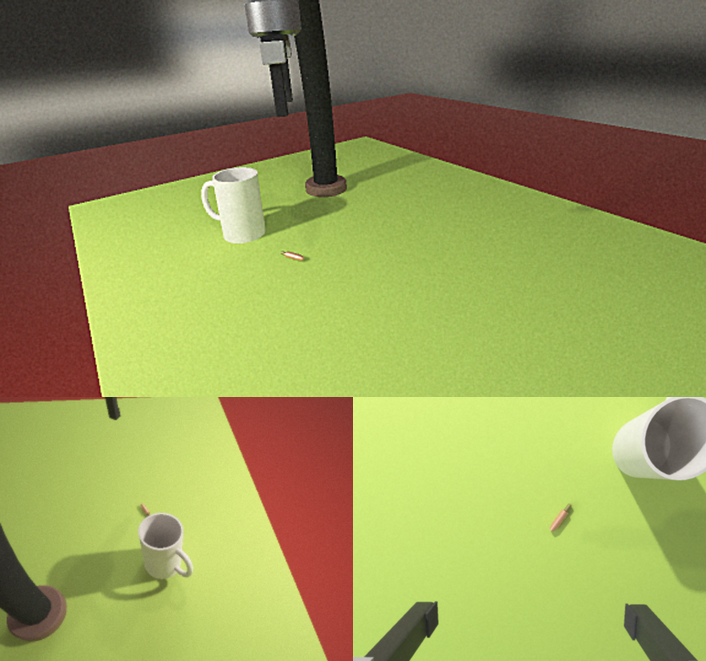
From where this photo was taken, how far away is point (x=692, y=569)? Round it. 39 centimetres
How much distance separates the camera from the plug @ (x=560, y=517)? Round it. 37 centimetres
How far is it from the mug @ (x=667, y=440) over to point (x=533, y=524)? Round it. 20 centimetres
From this vantage point, how far off is the mug @ (x=667, y=440)? Round it. 36 centimetres
Depth estimate for point (x=562, y=629), please. Round it. 42 centimetres
I'd like to know the distance between point (x=433, y=541) and the plug @ (x=560, y=517). Round it. 17 centimetres
